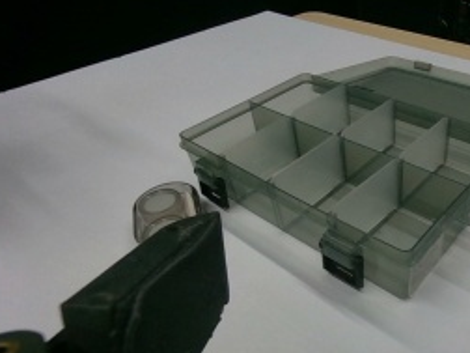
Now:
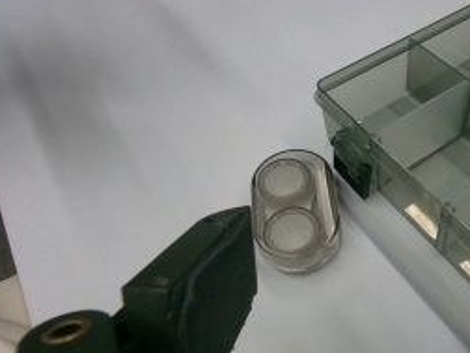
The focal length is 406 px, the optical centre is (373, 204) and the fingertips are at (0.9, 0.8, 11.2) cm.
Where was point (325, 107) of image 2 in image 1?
[189, 149]
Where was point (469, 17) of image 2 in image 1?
[296, 86]
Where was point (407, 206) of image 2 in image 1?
[257, 205]
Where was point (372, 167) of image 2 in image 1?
[224, 180]
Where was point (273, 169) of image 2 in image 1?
[151, 196]
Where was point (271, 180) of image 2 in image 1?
[149, 203]
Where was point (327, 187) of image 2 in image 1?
[193, 200]
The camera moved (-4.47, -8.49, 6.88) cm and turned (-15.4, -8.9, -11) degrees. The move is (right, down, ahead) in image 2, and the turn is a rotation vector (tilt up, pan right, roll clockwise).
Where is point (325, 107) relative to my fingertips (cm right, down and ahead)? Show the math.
Same point in image 1: (189, 149)
Lens distortion: small
Without the rotation = (189, 149) rotated by (15.4, 8.9, 11) degrees = (273, 7)
Shift in y = 7 − 107 = -100 px
Pixels from centre = 7 − 204 = -197 px
Depth = (focal length × move down − pixels from centre × move ahead) / shift = (406 × (-8.49) − (-197) × 6.88) / (-100) = (-3446.94 − (-1355.36)) / (-100) = -2091.58 / (-100) = 20.9 cm
Right of the camera = (x − centre x) × depth / focal length = (325 − 373) × 20.9 / 406 = -2.5 cm
Down from the camera = (y − centre y) × depth / focal length = (107 − 204) × 20.9 / 406 = -5.0 cm
Offset = (right, down, depth) − fingertips = (-2.5, -5.0, 20.9) − (0.9, 0.8, 11.2) = (-3.4, -5.8, 9.7) cm
Would closing now pinch that exact spot? no
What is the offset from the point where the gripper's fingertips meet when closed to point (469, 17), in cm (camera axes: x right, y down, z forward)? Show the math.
Same point in image 1: (296, 86)
Lens distortion: small
Without the rotation = (296, 86) rotated by (15.4, 8.9, 11) degrees = (392, -51)
Shift in x = 392 − 469 = -77 px
Pixels from centre = 392 − 373 = 19 px
Depth = (focal length × move right − pixels from centre × move ahead) / shift = (406 × (-4.47) − 19 × 6.88) / (-77) = (-1814.82 − 130.72) / (-77) = -1945.54 / (-77) = 25.3 cm
Right of the camera = (x − centre x) × depth / focal length = (469 − 373) × 25.3 / 406 = 6.0 cm
Down from the camera = (y − centre y) × depth / focal length = (17 − 204) × 25.3 / 406 = -11.7 cm
Offset = (right, down, depth) − fingertips = (6.0, -11.7, 25.3) − (0.9, 0.8, 11.2) = (5.1, -12.5, 14.1) cm
Would closing now pinch that exact spot? no
